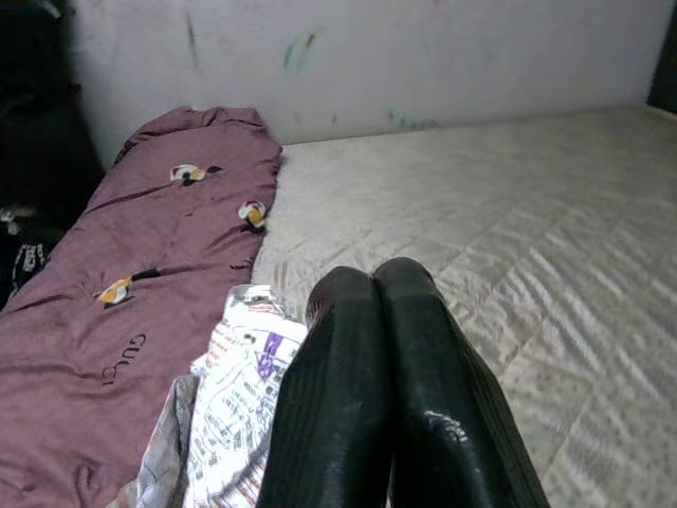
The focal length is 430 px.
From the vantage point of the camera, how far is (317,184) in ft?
3.601

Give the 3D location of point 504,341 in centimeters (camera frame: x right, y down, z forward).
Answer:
(23.4, 12.5, 60.9)

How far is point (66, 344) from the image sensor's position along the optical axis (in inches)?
25.69

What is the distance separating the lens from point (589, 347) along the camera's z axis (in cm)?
58.4

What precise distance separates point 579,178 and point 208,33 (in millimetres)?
1054

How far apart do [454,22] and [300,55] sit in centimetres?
45.5

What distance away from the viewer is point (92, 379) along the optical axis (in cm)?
58.6

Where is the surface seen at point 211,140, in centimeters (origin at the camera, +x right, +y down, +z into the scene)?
(-36.1, -31.8, 121.7)

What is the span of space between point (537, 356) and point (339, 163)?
0.784m

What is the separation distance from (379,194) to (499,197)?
27.1 cm

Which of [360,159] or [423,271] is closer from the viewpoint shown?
[423,271]

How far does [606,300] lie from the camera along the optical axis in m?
0.658

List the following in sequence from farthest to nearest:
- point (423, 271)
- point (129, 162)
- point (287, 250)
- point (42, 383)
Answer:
point (129, 162)
point (287, 250)
point (42, 383)
point (423, 271)

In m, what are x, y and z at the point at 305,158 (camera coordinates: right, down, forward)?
(-0.097, -0.276, 1.260)

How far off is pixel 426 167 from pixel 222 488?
933mm

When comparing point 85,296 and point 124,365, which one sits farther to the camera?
point 85,296

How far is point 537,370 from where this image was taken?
56.1 centimetres

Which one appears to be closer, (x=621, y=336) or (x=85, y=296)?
(x=621, y=336)

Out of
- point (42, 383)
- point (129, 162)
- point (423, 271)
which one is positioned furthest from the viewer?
point (129, 162)

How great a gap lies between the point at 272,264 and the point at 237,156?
0.477 meters

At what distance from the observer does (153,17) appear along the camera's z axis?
1.185 metres

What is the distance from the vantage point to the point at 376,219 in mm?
927

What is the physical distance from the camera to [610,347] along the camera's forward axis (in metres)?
0.581
